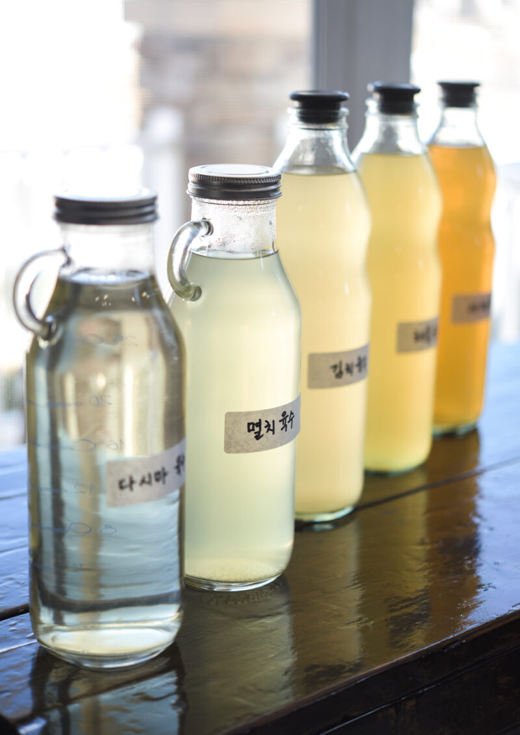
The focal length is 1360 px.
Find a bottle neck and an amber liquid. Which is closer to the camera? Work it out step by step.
Bottle neck: at (108, 250), depth: about 71.9 cm
Amber liquid: at (463, 280), depth: about 107.2 cm
Comparison: 71.9 < 107.2
Closer: bottle neck
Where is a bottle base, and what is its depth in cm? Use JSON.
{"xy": [106, 644], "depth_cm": 74.4}
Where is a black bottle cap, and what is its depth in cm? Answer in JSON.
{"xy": [106, 209], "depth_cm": 69.9}
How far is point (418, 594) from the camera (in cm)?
85.3
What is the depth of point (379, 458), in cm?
103.3
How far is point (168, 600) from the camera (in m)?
0.760
